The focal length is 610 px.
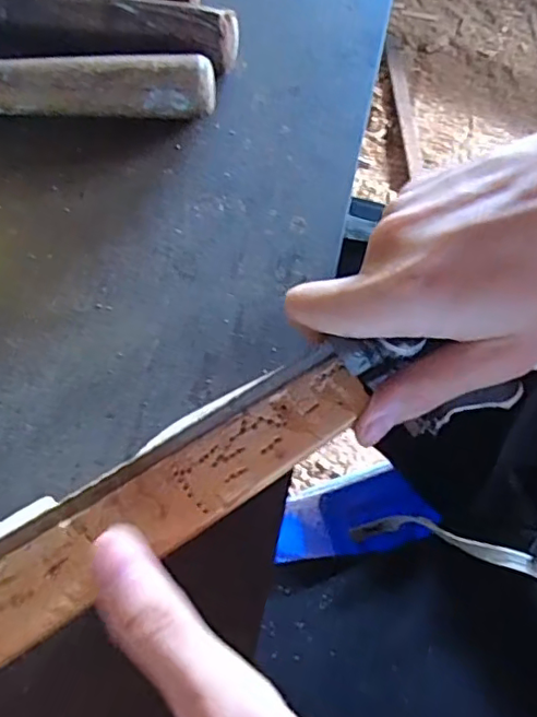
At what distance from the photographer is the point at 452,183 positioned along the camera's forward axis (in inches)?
8.80

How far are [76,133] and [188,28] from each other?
7.5 cm

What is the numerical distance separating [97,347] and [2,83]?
0.133 metres

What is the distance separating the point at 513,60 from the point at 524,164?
51.49 inches

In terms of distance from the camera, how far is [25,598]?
0.202 m

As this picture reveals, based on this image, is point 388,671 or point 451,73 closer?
point 388,671

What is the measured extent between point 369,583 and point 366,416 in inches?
8.42

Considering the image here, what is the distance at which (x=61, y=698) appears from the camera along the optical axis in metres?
0.221

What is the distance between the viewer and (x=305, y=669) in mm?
367

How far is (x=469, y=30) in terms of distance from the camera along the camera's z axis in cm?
130.6

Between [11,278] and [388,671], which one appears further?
[388,671]

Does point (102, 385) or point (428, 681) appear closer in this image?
point (102, 385)

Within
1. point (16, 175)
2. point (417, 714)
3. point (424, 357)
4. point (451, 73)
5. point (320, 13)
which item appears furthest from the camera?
point (451, 73)

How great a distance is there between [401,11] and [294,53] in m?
1.205

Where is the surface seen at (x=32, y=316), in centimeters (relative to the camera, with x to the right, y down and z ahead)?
(-10.3, -1.9, 26.3)

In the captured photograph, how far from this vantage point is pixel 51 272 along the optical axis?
0.270 m

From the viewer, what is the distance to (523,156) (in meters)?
0.215

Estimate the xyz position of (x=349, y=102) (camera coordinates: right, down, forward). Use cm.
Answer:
(4.2, -13.3, 30.5)

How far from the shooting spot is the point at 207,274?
0.274 meters

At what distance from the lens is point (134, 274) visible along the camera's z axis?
0.272 meters

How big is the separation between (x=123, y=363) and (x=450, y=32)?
1350 millimetres

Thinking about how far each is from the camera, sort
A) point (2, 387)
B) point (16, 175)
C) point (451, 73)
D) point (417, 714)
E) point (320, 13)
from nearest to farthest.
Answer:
point (2, 387)
point (16, 175)
point (320, 13)
point (417, 714)
point (451, 73)

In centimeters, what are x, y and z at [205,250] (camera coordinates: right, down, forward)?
(-2.9, -5.0, 27.7)
